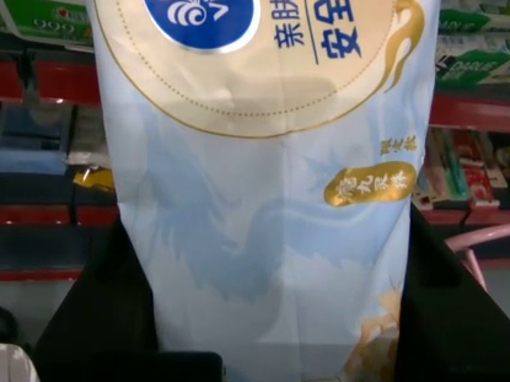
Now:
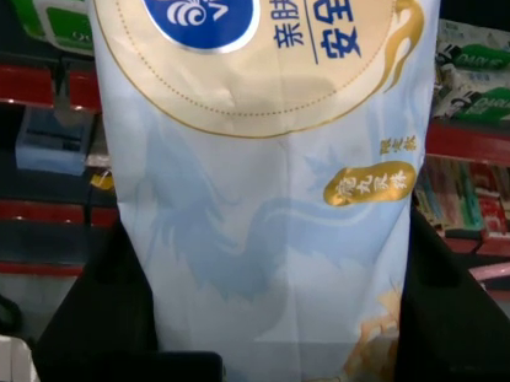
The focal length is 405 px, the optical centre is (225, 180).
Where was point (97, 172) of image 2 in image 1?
[79, 170]
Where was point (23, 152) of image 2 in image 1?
[2, 155]
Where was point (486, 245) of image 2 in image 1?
[473, 214]
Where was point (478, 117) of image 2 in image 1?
[456, 82]
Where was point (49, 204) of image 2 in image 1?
[33, 206]
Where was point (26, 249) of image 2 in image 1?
[15, 256]
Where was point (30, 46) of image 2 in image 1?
out of view
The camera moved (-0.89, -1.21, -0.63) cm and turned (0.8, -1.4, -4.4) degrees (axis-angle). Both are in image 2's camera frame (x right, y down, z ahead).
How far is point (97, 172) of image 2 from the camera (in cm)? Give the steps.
Same point in image 1: (79, 170)
Lens distortion: small
Corrected for the turn = (79, 170) rotated by (-0.8, 1.4, 4.4) degrees = (91, 165)
Parallax in y = 165 − 172 = -7 px, too small to triangulate
Depth by eye ≈ 76.5 cm
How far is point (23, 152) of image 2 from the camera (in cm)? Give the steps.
Same point in image 1: (2, 155)
Lens distortion: small
Corrected for the turn = (2, 155) rotated by (-0.8, 1.4, 4.4) degrees = (17, 145)
Parallax in y = 145 − 152 = -7 px, too small to triangulate
Depth by eye ≈ 72.4 cm
